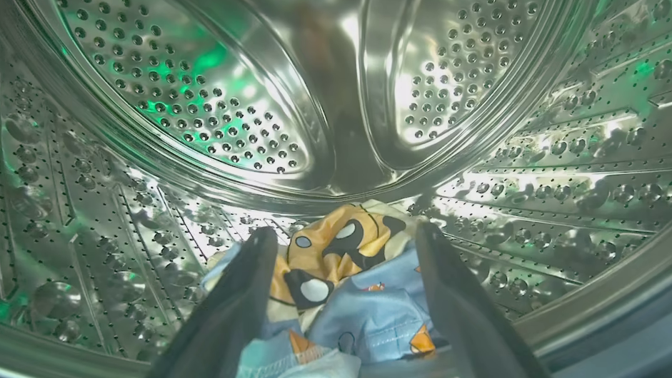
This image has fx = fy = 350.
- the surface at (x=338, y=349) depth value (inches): 7.2
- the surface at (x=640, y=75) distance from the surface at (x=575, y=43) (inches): 3.1
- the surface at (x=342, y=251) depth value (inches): 9.5
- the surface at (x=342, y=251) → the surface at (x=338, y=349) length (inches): 2.8
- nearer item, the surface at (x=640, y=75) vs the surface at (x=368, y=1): surface at (x=640, y=75)
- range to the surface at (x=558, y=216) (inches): 11.0
